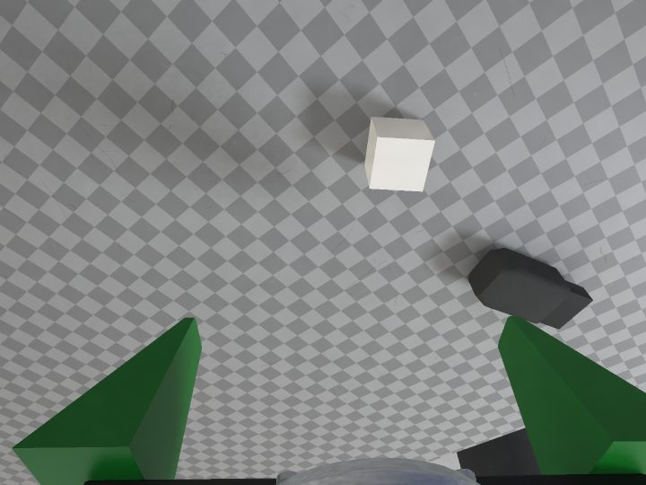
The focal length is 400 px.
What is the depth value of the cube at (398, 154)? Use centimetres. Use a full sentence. The cube at (398, 154) appears at a camera distance of 13.2 centimetres.
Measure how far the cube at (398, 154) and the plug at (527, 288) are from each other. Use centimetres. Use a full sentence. From the cube at (398, 154) to the plug at (527, 288) it is 8.6 centimetres.
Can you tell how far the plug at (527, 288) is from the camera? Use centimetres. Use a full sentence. The distance from the camera to the plug at (527, 288) is 16.9 centimetres.
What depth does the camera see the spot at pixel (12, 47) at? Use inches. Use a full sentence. The distance between the lens and the spot at pixel (12, 47) is 5.1 inches.
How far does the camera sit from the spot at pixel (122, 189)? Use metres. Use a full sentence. The spot at pixel (122, 189) is at a depth of 0.161 metres.
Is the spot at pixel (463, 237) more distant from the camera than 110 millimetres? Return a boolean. true
